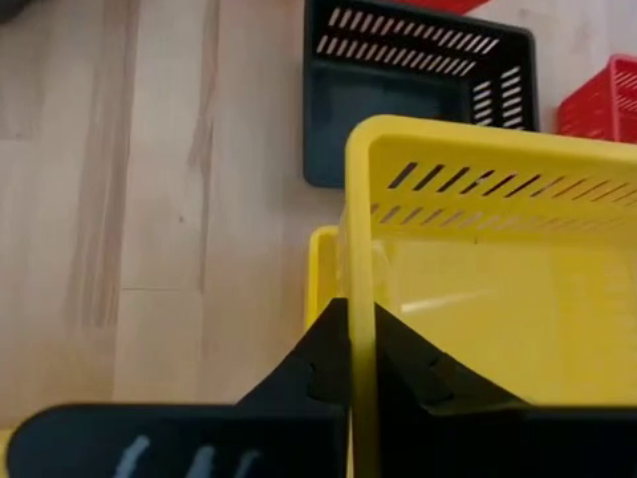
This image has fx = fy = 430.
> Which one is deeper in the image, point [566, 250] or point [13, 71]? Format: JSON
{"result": "point [13, 71]"}
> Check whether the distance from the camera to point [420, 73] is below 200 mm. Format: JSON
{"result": false}
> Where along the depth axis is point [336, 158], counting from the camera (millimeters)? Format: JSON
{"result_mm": 281}
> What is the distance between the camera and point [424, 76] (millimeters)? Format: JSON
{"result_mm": 304}
